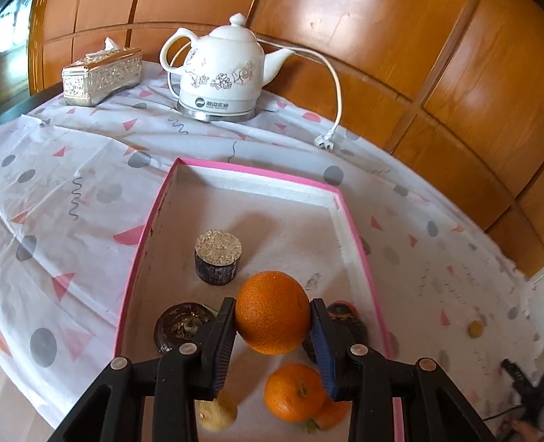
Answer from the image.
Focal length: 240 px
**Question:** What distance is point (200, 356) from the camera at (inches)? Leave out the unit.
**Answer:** 2.7

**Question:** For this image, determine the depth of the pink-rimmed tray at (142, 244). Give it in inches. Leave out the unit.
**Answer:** 5.8

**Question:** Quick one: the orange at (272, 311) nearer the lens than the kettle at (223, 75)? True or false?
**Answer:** true

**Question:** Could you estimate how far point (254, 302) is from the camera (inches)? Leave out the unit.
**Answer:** 3.8

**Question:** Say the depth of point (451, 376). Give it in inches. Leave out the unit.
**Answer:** 6.6

